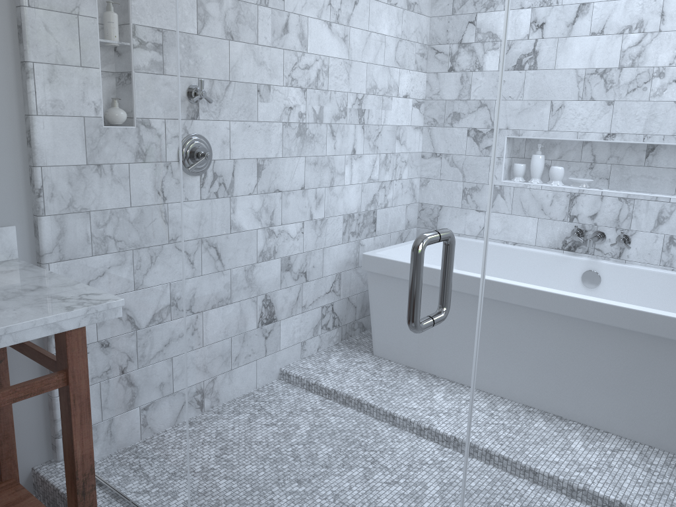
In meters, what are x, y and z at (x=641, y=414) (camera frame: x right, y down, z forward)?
(1.85, 0.98, 3.57)

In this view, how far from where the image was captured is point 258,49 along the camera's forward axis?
4.52m

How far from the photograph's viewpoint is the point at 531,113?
4.92 m

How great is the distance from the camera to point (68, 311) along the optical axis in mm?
1425

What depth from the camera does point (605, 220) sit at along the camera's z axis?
4559 millimetres

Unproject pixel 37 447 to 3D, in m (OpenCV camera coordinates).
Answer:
(-1.07, 0.69, 2.09)

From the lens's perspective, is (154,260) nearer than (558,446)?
No

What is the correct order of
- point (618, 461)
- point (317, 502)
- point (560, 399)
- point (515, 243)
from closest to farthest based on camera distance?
point (317, 502), point (618, 461), point (560, 399), point (515, 243)

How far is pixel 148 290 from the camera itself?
3.86m

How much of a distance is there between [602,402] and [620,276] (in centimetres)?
117

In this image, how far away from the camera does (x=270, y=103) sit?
4453 millimetres

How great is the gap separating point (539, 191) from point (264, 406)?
279 cm

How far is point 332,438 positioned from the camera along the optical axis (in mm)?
3320

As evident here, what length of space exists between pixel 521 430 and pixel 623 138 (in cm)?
258

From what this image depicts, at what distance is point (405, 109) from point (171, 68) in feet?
6.51

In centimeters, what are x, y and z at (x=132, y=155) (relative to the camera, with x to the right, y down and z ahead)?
(-145, -69, 413)

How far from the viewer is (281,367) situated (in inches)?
155

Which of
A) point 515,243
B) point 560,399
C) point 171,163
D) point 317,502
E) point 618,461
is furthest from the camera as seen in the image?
point 515,243

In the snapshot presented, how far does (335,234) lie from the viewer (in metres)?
4.45

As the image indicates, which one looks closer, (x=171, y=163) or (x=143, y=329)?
(x=143, y=329)

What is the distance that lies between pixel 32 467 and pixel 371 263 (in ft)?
8.72

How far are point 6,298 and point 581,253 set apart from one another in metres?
4.10

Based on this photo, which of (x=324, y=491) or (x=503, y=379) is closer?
(x=324, y=491)
